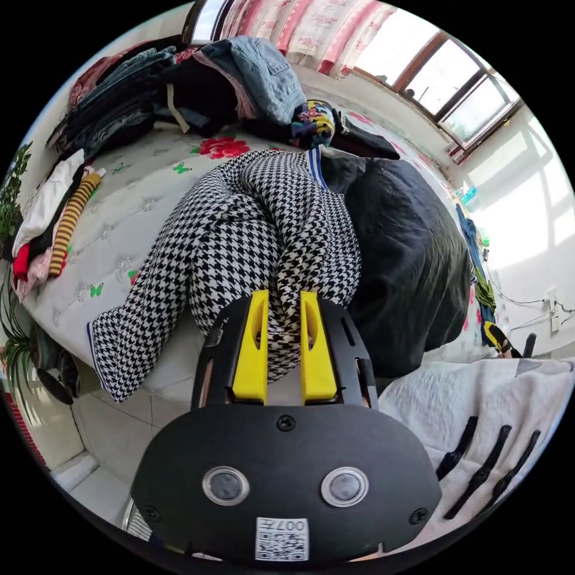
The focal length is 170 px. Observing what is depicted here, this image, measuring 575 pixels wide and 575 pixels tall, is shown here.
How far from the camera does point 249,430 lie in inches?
1.68

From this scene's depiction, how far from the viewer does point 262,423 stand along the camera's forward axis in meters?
0.04

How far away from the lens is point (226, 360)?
0.233 feet

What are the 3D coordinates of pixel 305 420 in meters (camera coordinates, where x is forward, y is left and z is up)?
(0.046, -0.004, -0.043)

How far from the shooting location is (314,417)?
0.155 ft

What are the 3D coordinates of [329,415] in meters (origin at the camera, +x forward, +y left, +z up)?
(0.048, -0.013, -0.042)

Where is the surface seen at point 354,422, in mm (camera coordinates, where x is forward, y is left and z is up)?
(45, -21, -44)

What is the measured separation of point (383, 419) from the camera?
0.04 metres

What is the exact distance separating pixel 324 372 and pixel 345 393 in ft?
0.04

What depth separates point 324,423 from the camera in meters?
0.04

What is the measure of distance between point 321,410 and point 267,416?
1.8cm

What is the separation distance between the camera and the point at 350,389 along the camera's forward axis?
0.201 ft

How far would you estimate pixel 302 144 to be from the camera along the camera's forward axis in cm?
39.9

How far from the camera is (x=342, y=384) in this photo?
63 millimetres
